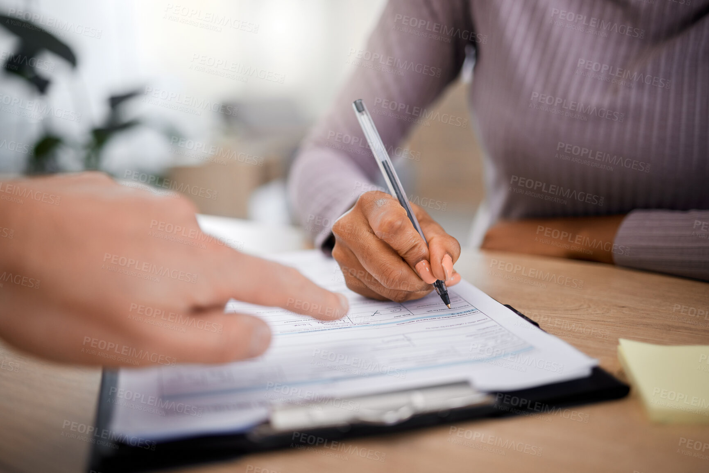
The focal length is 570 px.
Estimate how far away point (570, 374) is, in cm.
24.0
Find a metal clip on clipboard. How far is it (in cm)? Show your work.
Pixel: (373, 408)
Edges: (256, 429), (490, 395)
Size in the image = sqrt((490 - 256)^2 + (429 - 395)^2) = 236 px
True size: about 9.0 cm
Distance from the camera = focal length * true size / size in the image = 570 * 9.0 / 236 = 21.7 cm
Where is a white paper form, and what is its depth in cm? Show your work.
Pixel: (349, 360)
Edges: (118, 396), (593, 360)
Size in the image = sqrt((593 - 118)^2 + (396 - 360)^2) = 476 px
True size: about 20.7 cm
Distance from the camera = focal length * true size / size in the image = 570 * 20.7 / 476 = 24.8 cm
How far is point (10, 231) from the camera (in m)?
0.213
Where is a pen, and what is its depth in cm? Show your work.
Pixel: (392, 177)
Edges: (356, 100), (449, 308)
Size in the image = sqrt((449 - 356)^2 + (308 - 100)^2) = 228 px
True size: about 14.3 cm
Distance from the camera = focal length * true size / size in the image = 570 * 14.3 / 228 = 35.8 cm
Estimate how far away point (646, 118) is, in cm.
46.5
